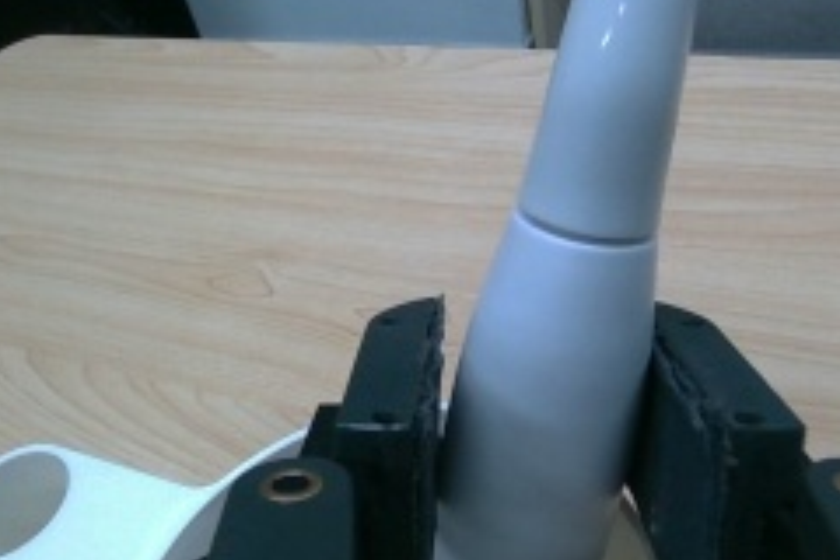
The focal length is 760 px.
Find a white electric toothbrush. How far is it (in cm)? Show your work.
Pixel: (551, 365)
Edges: (479, 298), (647, 333)
Apparent size = √((647 − 479)² + (333 − 298)²) = 172 px
Physical size ≈ 2.0 cm
Distance from the camera = focal length × physical size / apparent size = 760 × 2.0 / 172 = 8.8 cm
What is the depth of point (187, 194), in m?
0.351
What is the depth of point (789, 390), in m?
0.227
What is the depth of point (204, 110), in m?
0.401
